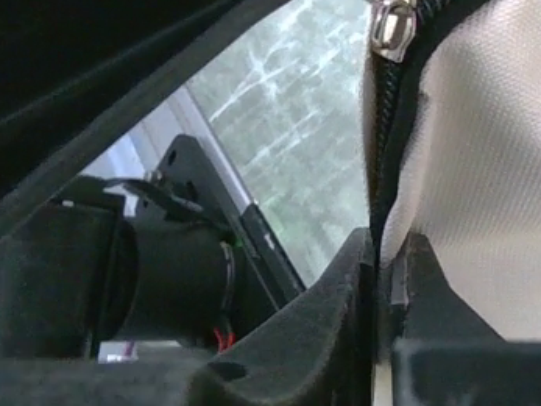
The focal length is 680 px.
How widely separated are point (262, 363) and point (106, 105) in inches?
1.33

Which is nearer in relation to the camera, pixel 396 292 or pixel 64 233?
pixel 396 292

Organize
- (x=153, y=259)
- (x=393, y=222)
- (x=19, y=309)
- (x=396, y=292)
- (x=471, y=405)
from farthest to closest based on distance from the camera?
(x=153, y=259), (x=19, y=309), (x=393, y=222), (x=396, y=292), (x=471, y=405)

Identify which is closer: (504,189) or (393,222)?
(393,222)

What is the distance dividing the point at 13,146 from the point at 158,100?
1.6 cm

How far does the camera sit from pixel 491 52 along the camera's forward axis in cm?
15.7

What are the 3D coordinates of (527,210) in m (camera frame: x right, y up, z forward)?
(0.065, -0.002, 0.164)

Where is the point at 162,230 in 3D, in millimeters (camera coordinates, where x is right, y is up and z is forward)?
(-50, -13, 353)

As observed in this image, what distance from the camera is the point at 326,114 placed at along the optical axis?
0.351m

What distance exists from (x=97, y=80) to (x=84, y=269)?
23.1cm

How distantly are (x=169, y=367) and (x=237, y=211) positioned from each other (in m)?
0.358

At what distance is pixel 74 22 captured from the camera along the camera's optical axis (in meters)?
0.076

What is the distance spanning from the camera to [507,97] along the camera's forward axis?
15.9 cm

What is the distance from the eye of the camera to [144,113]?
0.082 meters

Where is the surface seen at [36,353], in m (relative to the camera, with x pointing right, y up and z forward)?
(-0.087, -0.058, 0.289)

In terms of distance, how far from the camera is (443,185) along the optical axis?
16.4 cm

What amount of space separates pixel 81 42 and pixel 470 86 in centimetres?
10.6

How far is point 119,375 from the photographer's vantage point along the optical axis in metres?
0.036

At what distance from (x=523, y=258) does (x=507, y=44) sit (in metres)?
0.055

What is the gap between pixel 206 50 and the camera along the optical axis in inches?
3.22

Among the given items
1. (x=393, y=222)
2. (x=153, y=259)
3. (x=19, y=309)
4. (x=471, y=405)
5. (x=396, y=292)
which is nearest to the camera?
(x=471, y=405)

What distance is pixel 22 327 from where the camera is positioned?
28.7 centimetres
